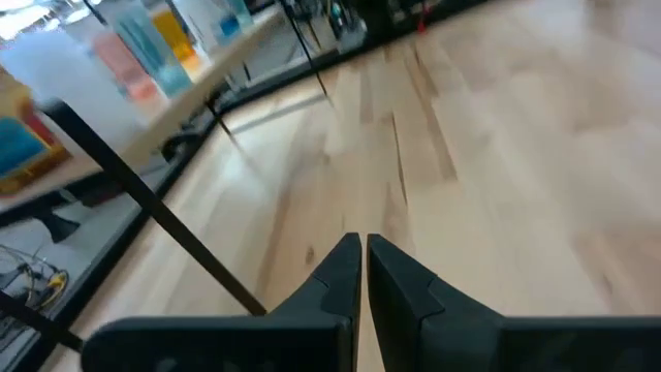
what is distance of the surface at (412,67) to the camera
Answer in cm. Depth: 48.5 centimeters.
how far between the surface at (32,64) and the surface at (499,246)
Answer in cm. Around 27.0 centimeters, point to point.
I'm trying to figure out how much farther back the surface at (45,267) is than the surface at (32,64). Any idea? Answer in cm. Roughly 253.6 centimeters.
